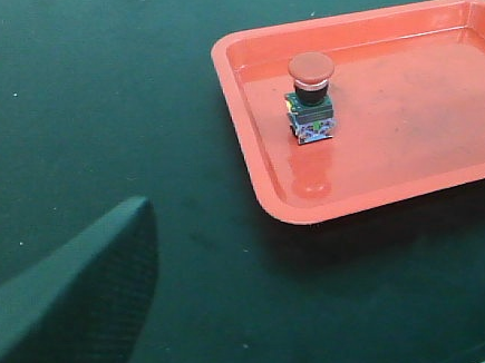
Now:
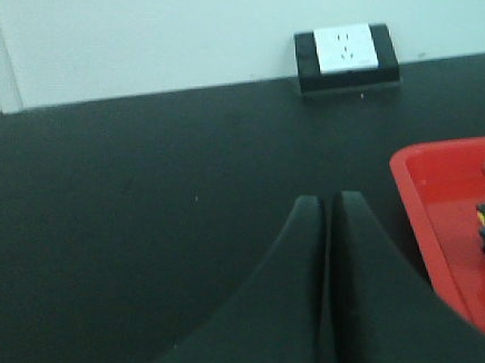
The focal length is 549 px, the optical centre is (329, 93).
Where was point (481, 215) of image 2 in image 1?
[288, 103]
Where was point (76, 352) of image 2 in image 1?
out of view
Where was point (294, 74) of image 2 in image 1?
out of view
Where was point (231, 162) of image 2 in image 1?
[48, 50]
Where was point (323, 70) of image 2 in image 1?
out of view
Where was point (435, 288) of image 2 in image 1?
[250, 170]
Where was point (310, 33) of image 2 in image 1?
out of view
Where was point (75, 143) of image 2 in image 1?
out of view
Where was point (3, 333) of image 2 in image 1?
out of view
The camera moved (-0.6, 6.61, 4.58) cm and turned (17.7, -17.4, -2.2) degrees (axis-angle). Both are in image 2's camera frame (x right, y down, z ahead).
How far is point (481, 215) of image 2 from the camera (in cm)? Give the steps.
Match in image 1: (288, 103)
Lens distortion: small
With the camera's turn undone = (288, 103) rotated by (-17.7, 17.4, 2.2) degrees = (457, 285)
Parallax in y = 285 - 215 = 70 px
Pixels from centre = 285 - 93 = 192 px
Depth = (focal length * move down - pixels from centre * move ahead) / parallax = (549 * 6.61 - 192 * 4.58) / 70 = (3628.89 - 879.36) / 70 = 2749.53 / 70 = 39.3 cm
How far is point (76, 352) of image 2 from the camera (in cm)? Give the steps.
Match in image 1: out of view, so can't triangulate
Depth ≈ 36.7 cm
